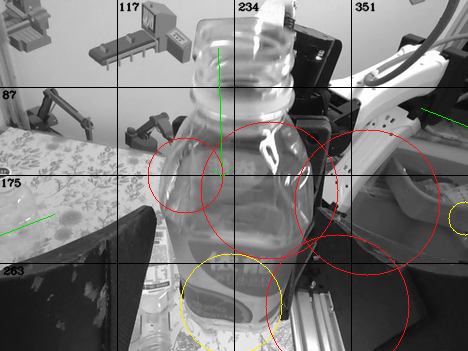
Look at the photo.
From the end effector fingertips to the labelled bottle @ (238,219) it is 3.6 centimeters.
